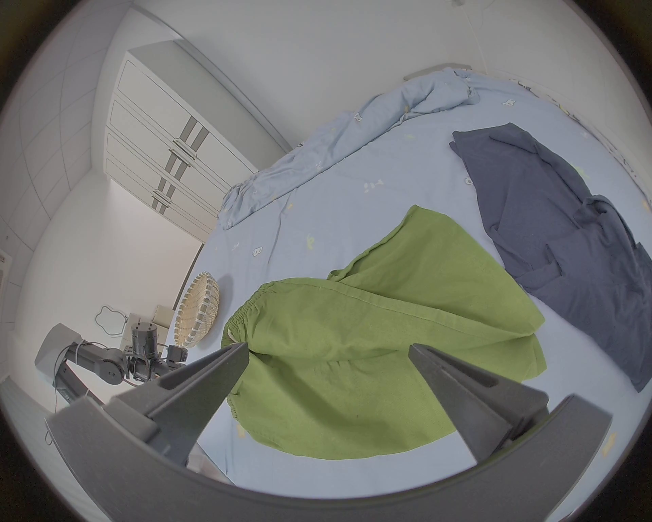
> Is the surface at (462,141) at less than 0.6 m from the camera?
Yes
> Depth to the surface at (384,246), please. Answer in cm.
Approximately 28.2 cm.
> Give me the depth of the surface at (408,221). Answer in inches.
Maybe 11.1 in.
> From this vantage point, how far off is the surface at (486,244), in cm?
It's roughly 19.0 cm from the lens.
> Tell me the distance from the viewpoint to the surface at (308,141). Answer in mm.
721 mm from the camera.
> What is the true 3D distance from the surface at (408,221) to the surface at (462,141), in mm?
Around 256 mm.
